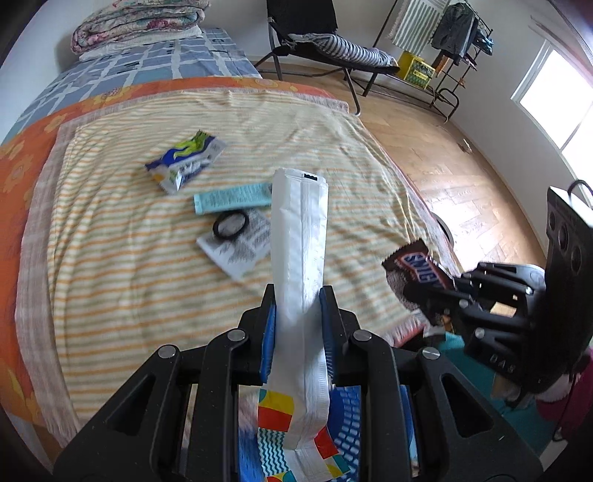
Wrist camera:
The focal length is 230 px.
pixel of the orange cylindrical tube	Can't see any orange cylindrical tube
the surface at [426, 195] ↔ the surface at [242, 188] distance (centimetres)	103.8
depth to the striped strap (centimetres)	Can't see any striped strap
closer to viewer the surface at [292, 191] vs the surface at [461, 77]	surface at [292, 191]
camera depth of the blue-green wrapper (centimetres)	23.9
